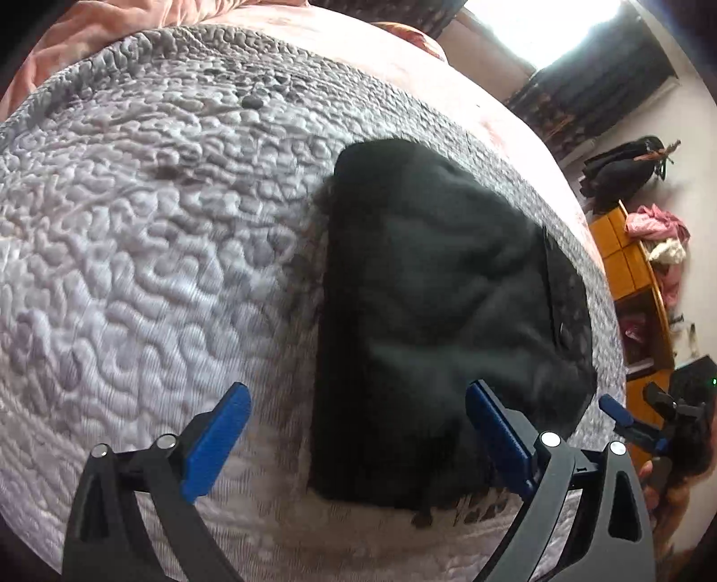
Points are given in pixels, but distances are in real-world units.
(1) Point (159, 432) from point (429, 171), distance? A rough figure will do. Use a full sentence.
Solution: The segment joining point (159, 432) and point (429, 171) has a length of 24 centimetres.
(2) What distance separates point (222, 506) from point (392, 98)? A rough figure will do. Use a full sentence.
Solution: In the real scene, point (222, 506) and point (392, 98) are separated by 56 centimetres, point to point.
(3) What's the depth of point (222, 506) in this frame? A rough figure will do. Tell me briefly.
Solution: Point (222, 506) sits 11 centimetres from the camera.
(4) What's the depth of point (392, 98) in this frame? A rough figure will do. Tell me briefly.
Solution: Point (392, 98) is at a depth of 38 centimetres.
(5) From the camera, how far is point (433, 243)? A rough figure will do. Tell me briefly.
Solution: Point (433, 243) appears at a camera distance of 17 centimetres.
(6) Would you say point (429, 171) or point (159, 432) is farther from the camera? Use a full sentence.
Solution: Seen from the camera, of point (429, 171) and point (159, 432) the further one is point (429, 171).
